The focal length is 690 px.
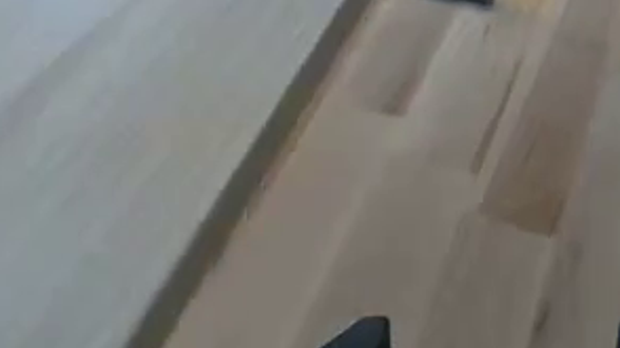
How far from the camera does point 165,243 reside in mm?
141

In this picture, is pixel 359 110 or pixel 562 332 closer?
pixel 562 332

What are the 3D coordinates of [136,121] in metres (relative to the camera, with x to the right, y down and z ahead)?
(-0.037, -0.011, 0.161)

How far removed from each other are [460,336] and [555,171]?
3.92 inches

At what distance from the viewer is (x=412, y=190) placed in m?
0.319

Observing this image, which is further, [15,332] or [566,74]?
[566,74]

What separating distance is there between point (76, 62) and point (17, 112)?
18 millimetres

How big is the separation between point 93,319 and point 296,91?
6.7 cm

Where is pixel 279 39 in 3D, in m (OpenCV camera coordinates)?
(-0.006, -0.032, 0.174)

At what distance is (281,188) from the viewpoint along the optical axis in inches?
12.96

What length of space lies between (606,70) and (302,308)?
20.9cm

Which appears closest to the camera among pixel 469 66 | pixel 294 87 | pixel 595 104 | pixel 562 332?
pixel 294 87

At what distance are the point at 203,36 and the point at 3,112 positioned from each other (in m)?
0.047

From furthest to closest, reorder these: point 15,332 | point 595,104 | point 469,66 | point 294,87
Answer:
1. point 469,66
2. point 595,104
3. point 294,87
4. point 15,332

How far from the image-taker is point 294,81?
16.5 cm

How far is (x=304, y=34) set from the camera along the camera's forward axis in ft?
0.571

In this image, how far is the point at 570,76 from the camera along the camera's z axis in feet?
1.159

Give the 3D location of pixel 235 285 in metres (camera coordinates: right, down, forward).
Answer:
(-0.030, 0.048, 0.300)

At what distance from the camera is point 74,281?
13.8 centimetres

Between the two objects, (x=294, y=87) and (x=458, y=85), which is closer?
(x=294, y=87)

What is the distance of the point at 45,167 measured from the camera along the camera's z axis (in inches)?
6.13

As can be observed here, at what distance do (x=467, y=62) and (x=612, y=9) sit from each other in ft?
0.328

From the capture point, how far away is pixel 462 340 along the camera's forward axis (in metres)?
0.270
